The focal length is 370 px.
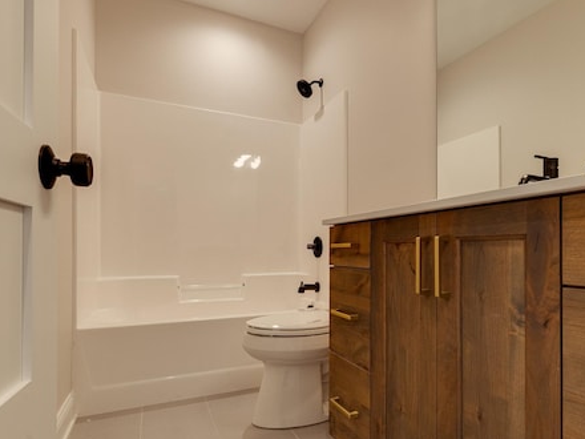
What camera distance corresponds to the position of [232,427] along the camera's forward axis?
1.79 metres

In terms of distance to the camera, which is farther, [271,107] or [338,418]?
[271,107]

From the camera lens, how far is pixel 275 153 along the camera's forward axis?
3.04 meters

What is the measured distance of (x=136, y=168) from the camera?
2717 millimetres

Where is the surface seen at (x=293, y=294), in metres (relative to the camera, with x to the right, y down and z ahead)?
(0.02, 0.59, 2.90)

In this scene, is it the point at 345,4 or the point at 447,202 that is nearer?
the point at 447,202

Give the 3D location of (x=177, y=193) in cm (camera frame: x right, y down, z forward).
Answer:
(-80, -18, 279)

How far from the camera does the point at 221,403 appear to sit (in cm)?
209

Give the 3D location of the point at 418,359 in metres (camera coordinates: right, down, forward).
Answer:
(0.34, 0.38, 0.95)

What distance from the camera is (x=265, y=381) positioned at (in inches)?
72.2

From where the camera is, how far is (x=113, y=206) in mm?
2639

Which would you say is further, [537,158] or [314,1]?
[314,1]

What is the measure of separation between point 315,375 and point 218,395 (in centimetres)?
71

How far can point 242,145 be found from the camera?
9.74 ft

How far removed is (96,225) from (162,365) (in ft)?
3.32

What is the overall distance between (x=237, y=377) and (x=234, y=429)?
0.49 metres

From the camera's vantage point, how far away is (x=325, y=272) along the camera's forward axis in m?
2.54

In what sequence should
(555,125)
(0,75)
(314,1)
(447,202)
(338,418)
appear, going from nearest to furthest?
1. (0,75)
2. (447,202)
3. (555,125)
4. (338,418)
5. (314,1)

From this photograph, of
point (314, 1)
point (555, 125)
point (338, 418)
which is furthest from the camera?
point (314, 1)

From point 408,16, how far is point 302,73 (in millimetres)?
1404

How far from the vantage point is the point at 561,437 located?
0.57m

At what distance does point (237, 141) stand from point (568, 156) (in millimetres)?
2291

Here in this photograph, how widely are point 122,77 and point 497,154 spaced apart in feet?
8.07
